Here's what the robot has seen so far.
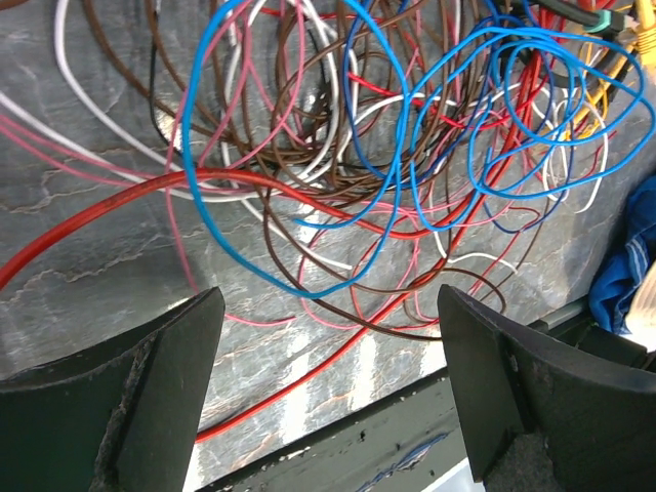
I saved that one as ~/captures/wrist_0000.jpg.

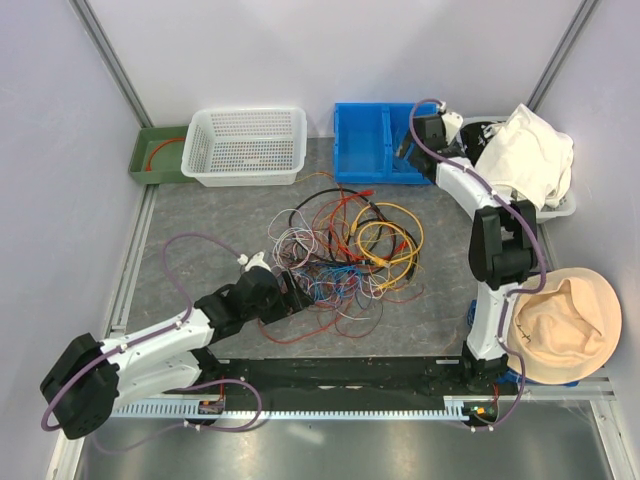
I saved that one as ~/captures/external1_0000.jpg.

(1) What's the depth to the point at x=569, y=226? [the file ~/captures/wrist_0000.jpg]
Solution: around 359 mm
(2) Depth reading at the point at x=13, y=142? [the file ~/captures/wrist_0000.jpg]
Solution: around 107 mm
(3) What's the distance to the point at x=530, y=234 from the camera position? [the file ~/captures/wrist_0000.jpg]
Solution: around 315 mm
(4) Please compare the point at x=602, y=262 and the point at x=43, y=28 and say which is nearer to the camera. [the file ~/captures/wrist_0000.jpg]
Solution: the point at x=43, y=28
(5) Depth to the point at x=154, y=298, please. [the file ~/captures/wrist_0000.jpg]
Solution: around 145 mm
